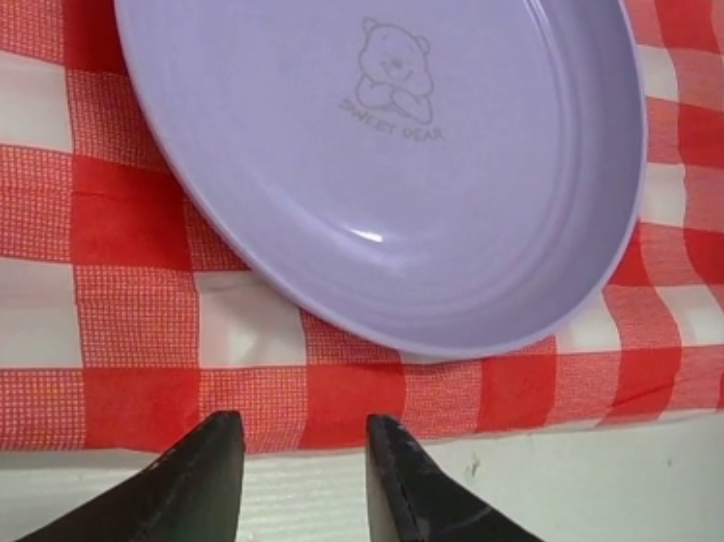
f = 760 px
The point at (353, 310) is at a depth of 22.2 cm.
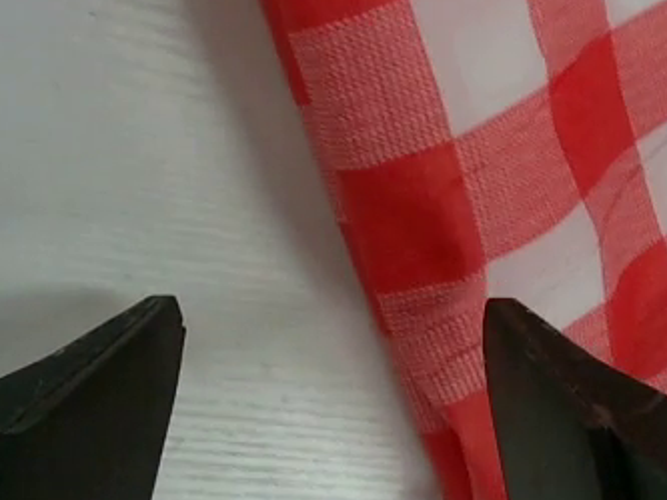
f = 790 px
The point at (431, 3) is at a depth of 15.7 cm.
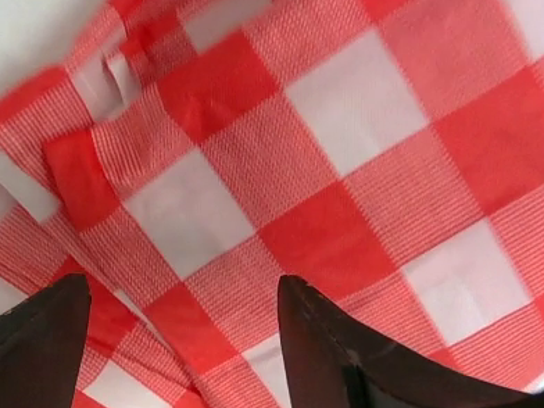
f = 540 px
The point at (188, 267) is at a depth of 16.6 cm.
